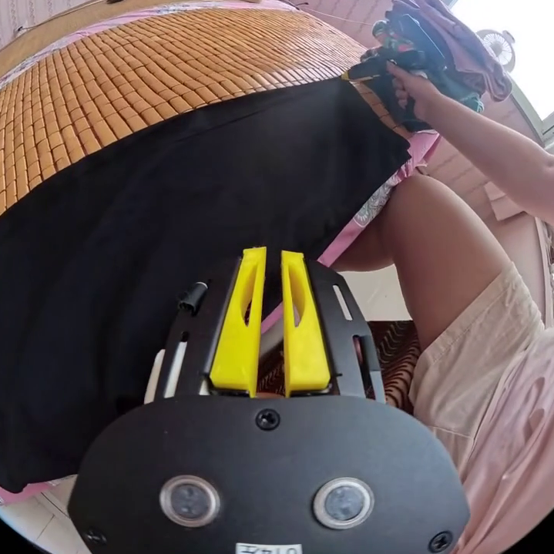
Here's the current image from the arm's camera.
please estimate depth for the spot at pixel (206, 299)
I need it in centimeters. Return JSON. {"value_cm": 8.8}
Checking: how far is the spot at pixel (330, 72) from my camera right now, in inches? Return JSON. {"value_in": 14.7}
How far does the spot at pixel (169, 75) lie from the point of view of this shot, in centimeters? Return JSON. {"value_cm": 24.5}
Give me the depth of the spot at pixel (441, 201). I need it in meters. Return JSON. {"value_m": 0.267}
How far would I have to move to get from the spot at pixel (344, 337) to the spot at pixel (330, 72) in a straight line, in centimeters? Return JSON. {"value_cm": 61.4}
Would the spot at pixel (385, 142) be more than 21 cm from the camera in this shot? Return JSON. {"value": true}
